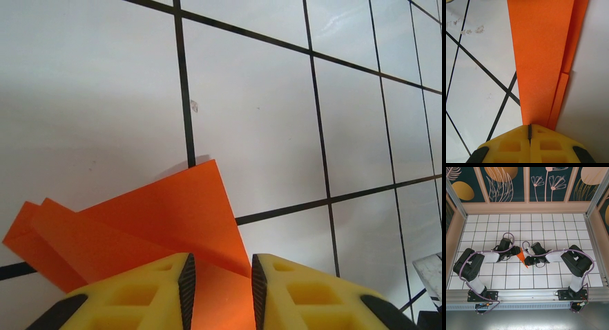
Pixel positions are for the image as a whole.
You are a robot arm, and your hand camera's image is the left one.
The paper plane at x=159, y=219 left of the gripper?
yes
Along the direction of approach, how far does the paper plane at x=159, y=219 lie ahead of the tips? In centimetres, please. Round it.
Roughly 2 centimetres.
